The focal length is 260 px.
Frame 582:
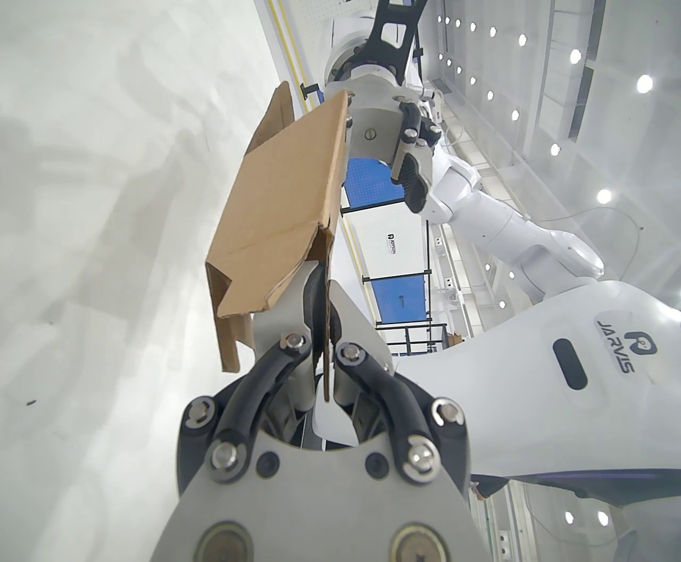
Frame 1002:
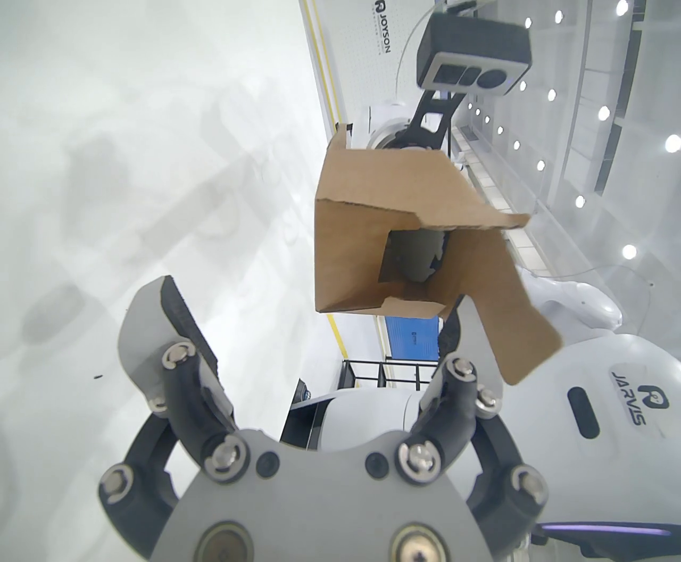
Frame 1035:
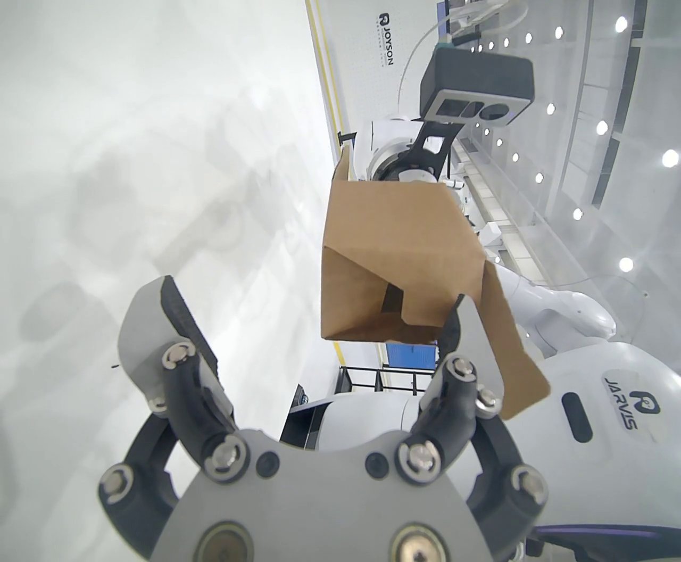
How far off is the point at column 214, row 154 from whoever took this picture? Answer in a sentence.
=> The depth is 0.24 m.
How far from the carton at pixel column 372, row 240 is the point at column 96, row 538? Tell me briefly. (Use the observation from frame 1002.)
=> Around 0.24 m.
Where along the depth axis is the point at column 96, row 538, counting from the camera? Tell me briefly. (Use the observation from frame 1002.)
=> About 0.13 m from the camera.
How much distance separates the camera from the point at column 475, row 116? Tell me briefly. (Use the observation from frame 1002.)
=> 5.88 m, roughly.
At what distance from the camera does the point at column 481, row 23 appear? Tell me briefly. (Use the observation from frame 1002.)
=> 0.14 m from the camera.
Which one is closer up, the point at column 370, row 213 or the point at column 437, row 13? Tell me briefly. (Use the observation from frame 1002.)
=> The point at column 370, row 213.
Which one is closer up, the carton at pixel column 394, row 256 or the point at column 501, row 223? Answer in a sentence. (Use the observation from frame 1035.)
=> The carton at pixel column 394, row 256 is in front.
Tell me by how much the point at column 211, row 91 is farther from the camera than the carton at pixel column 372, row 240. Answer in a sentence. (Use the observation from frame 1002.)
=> That's about 0.11 m.
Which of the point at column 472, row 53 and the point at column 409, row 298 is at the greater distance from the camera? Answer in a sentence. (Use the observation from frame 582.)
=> The point at column 472, row 53 is the farther one.
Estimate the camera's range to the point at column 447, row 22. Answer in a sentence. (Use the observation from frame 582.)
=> I'd estimate 5.02 m.
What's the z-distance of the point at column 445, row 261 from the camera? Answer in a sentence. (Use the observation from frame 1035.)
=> It's about 0.12 m away.
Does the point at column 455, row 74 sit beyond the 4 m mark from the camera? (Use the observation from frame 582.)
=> yes
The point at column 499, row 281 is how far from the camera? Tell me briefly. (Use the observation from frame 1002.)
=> Looks like 0.11 m.
